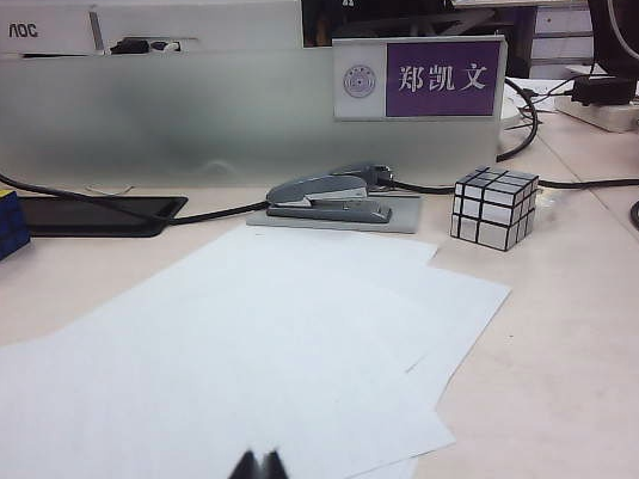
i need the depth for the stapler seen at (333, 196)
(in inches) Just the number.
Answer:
22.4
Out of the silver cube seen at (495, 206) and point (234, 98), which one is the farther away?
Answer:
point (234, 98)
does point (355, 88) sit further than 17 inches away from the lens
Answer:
Yes
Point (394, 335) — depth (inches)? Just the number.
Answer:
15.5
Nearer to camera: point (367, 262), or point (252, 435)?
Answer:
point (252, 435)
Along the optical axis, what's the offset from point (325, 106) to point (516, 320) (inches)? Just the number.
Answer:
-9.0
